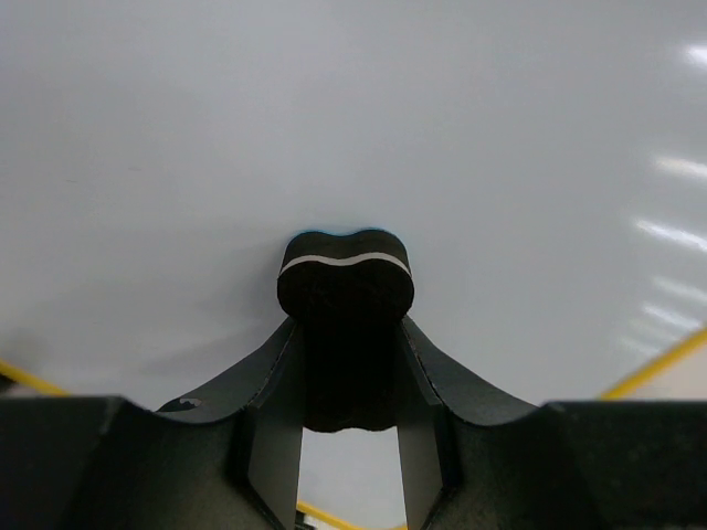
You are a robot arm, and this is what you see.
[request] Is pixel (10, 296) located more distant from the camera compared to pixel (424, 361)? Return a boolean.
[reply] true
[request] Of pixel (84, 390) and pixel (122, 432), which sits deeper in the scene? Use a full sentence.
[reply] From the camera's viewpoint, the farther of pixel (84, 390) and pixel (122, 432) is pixel (84, 390).
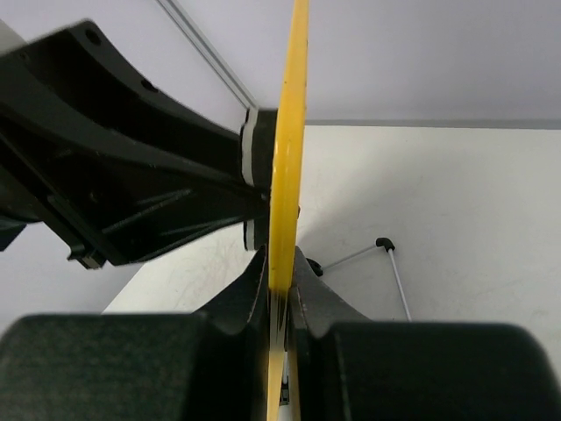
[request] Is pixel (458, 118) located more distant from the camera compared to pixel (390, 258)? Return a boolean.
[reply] true
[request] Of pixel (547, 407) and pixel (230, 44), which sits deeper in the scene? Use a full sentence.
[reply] From the camera's viewpoint, the farther of pixel (547, 407) and pixel (230, 44) is pixel (230, 44).
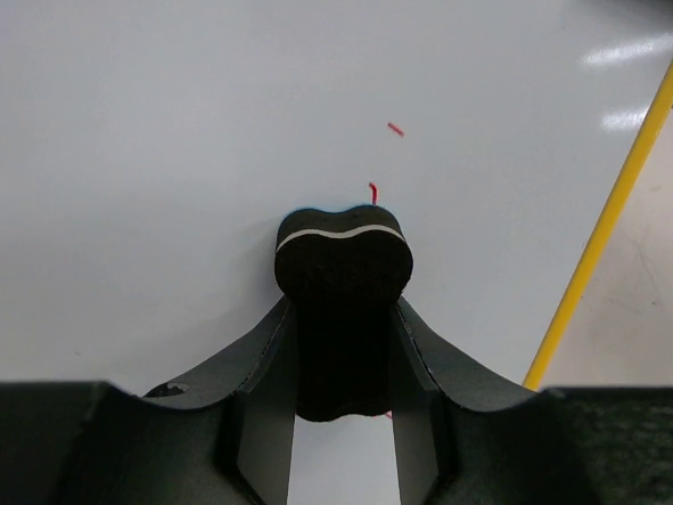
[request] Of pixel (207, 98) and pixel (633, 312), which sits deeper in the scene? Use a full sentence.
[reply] From the camera's viewpoint, the farther of pixel (207, 98) and pixel (633, 312) is pixel (633, 312).
